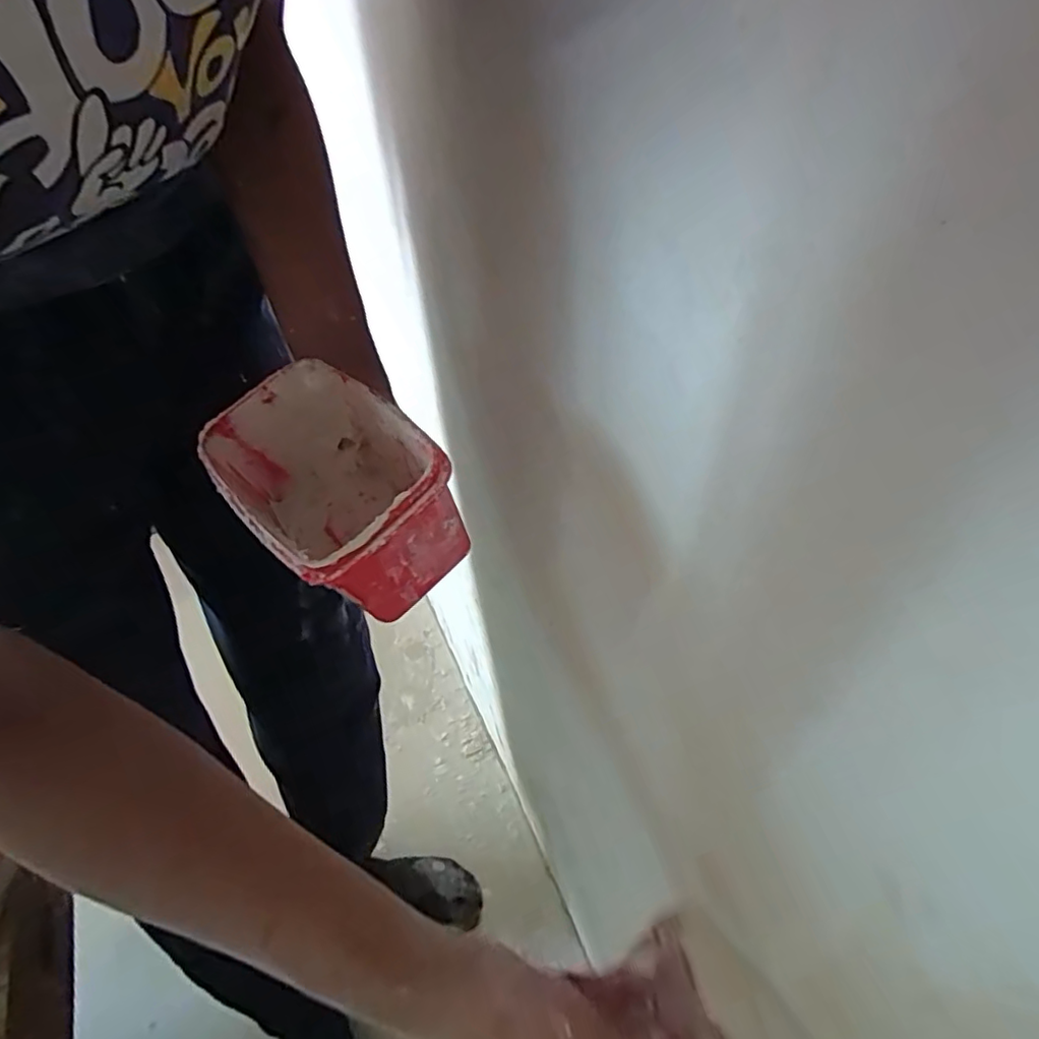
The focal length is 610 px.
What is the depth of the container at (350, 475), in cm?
38.2
